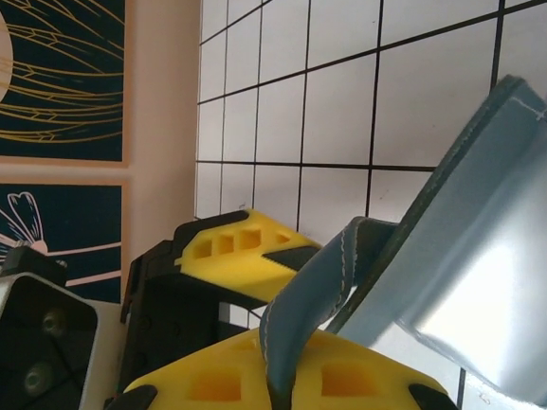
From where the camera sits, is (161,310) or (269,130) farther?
(269,130)

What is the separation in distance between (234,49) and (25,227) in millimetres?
436

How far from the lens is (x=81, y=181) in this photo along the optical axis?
0.64 meters

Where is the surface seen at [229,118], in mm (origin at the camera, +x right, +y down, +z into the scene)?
(-64, -127, 554)

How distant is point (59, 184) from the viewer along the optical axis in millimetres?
619

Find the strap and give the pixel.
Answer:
(316,279)

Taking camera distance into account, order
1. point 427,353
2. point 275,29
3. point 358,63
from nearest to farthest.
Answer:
point 427,353 → point 358,63 → point 275,29

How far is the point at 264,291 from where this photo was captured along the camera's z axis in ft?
0.59

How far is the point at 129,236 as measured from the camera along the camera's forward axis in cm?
68.5

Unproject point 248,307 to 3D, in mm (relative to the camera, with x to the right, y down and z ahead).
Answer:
(-13, 55, 200)

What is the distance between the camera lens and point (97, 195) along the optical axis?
0.65 m

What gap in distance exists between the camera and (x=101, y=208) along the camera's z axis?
2.156 feet

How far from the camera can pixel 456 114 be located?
261 mm

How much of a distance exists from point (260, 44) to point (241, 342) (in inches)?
18.26

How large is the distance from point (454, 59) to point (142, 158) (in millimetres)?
559

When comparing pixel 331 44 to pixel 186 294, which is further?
pixel 331 44

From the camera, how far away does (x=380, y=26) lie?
1.037ft

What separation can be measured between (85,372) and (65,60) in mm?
615
